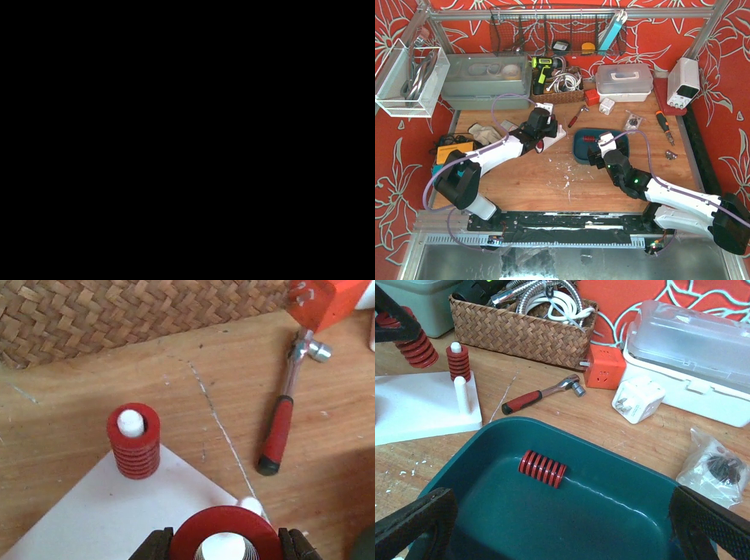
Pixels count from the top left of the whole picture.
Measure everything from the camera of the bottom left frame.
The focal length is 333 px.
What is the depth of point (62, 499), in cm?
21.2
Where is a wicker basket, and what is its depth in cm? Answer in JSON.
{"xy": [142, 289], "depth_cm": 24.4}
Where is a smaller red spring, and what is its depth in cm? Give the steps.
Location: (133, 440)
Edge pixels: (110, 441), (160, 441)
Size in the image = 160 - 110 = 50 px
Real size ≈ 2.8 cm
Depth = focal length × real size / size in the image = 333 × 2.8 / 50 = 18.6 cm
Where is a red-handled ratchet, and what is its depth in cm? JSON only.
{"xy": [286, 412], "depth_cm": 26.3}
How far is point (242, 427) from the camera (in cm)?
27.4
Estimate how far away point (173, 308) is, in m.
0.271
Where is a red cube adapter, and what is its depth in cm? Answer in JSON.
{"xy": [329, 281], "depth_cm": 28.8}
